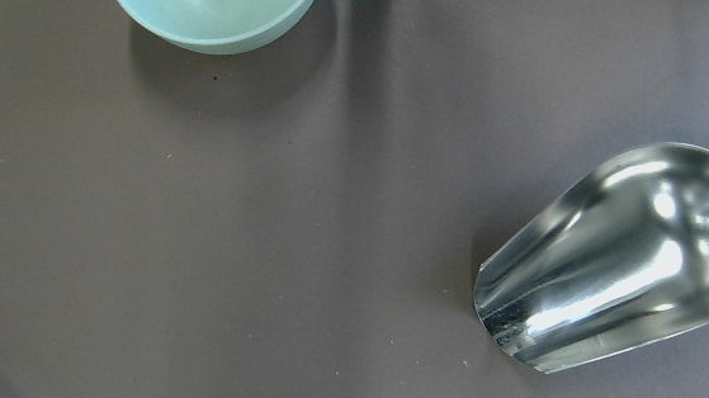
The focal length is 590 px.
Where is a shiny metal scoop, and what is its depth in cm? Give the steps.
Pixel: (610, 274)
Edges: (580, 181), (635, 347)
Size in pixels = √((635 − 580)² + (347 − 181)²) = 175 px
Physical size ≈ 9.4 cm
Distance from the camera = focal length × physical size ÷ size in pixels = 590 × 9.4 ÷ 175 = 31.7 cm
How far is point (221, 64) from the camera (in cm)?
37.6
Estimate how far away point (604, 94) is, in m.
0.349
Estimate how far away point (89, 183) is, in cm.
37.7
